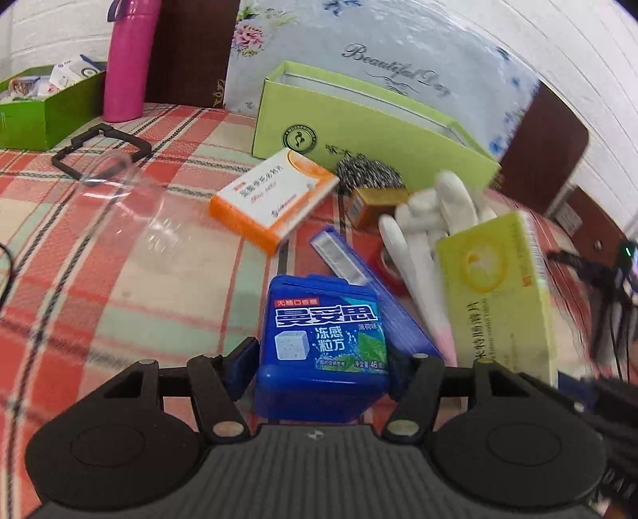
Please tell me the depth of the spot at pixel <312, 476> as seen from the camera. Give it in centimetres. Return JSON.
Answer:
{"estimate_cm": 4.6}
Checking: how far is the spot at pixel <157, 341> from my camera right now? Give it in centimetres. Return JSON.
Answer:
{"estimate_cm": 15.3}
between the spot at pixel <193, 122> and the spot at pixel <134, 300> which is further from camera
Return JSON.
Answer:
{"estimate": "spot at pixel <193, 122>"}
Distance of the spot at pixel <77, 224> from the lens? Give it in centimetres. Return JSON.
Answer:
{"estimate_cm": 18.0}
How far off is the spot at pixel <380, 380> from whoever took this picture? Give it in centimetres. Return JSON.
Answer:
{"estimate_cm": 10.5}
Depth estimate for the spot at pixel <364, 320>, please. Give it in centimetres. Return JSON.
Answer:
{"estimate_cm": 12.0}
